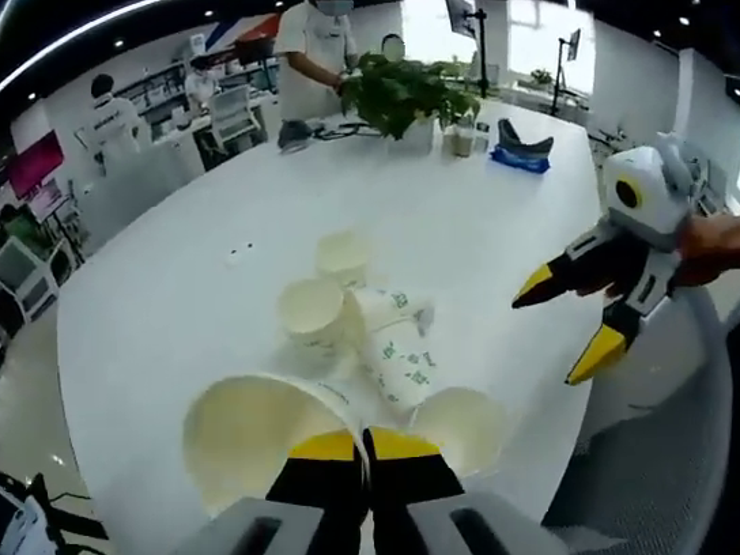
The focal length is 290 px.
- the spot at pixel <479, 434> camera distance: 7.1in
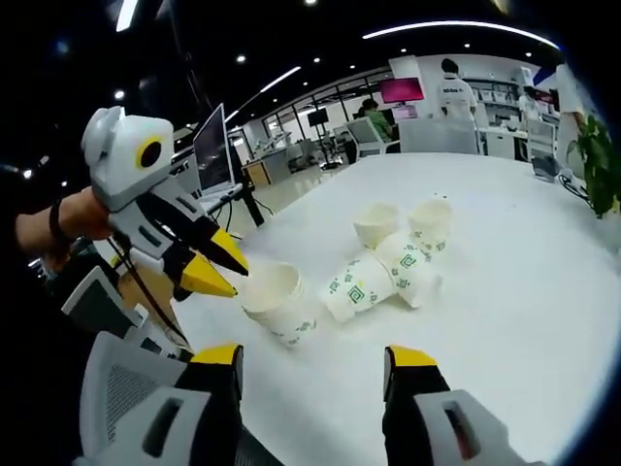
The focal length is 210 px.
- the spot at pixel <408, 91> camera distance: 73.5in
